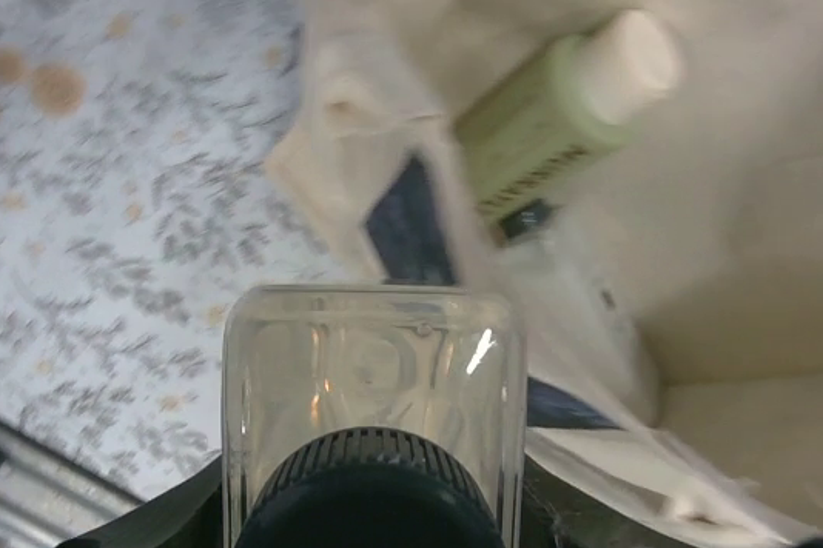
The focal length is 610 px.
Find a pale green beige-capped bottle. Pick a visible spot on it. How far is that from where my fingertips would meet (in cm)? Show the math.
Where the fingertips would meet: at (375, 435), depth: about 14.9 cm
Pale green beige-capped bottle: at (560, 114), depth: about 32.8 cm
Ahead = object depth - fingertip depth = 32.8 - 14.9 = 17.9 cm
Right of the fingertips: about 10.0 cm
Down from the fingertips: about -15.3 cm
Straight-line distance = sqrt(ahead^2 + right^2 + down^2) = sqrt(17.9^2 + 10.0^2 + (-15.3)^2) = 25.6 cm
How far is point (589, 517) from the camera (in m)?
0.086
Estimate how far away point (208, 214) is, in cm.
46.5
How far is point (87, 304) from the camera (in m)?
0.455
